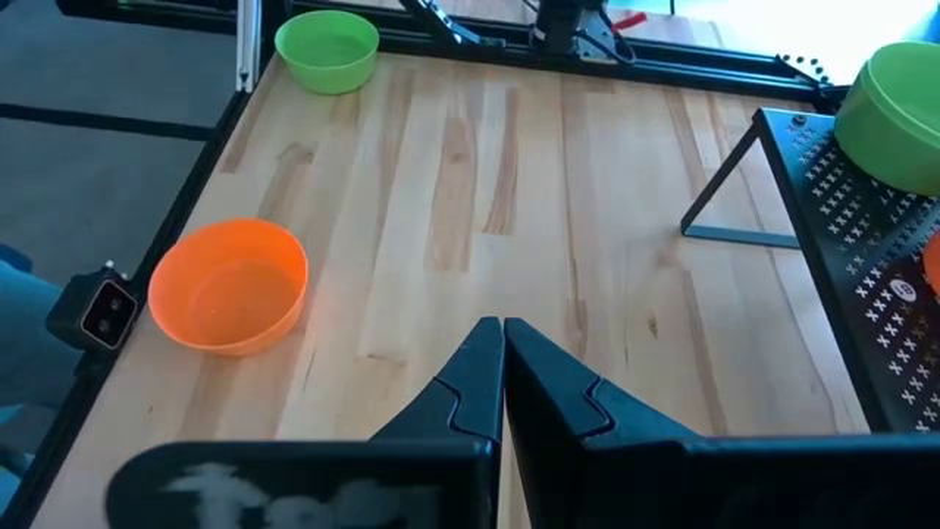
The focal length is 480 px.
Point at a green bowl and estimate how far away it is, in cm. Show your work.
Location: (328, 38)
Edge pixels: (278, 52), (375, 52)
Size in the image = 375 - 278 = 97 px
Physical size ≈ 11.6 cm
Depth = focal length * physical size / size in the image = 480 * 11.6 / 97 = 57.4 cm
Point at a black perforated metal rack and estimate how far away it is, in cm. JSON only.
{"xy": [867, 225], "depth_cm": 31.7}
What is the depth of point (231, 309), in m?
0.407
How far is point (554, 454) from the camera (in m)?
0.072
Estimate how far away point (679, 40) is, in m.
0.680
